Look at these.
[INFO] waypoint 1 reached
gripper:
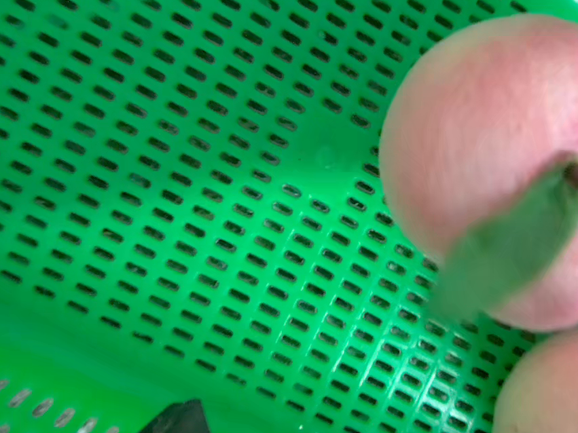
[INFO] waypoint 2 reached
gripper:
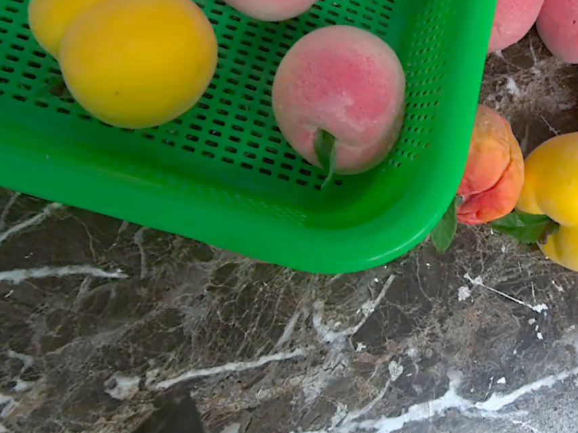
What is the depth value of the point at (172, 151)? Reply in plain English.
Depth: 30.4 centimetres.
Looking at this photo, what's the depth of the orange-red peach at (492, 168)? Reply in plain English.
Its depth is about 23.6 centimetres.
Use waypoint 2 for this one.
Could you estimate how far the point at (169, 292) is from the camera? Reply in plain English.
Around 30.0 centimetres.
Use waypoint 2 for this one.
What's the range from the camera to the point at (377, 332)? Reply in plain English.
About 29.1 centimetres from the camera.
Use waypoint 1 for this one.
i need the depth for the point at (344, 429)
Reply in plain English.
It's 18.2 centimetres away.
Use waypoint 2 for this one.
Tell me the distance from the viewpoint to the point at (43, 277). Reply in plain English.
Looks like 30.4 centimetres.
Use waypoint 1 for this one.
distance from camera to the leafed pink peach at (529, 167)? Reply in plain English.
9.3 centimetres or so.
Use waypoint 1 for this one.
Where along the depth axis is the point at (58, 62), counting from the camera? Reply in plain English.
It's roughly 17.8 centimetres from the lens.
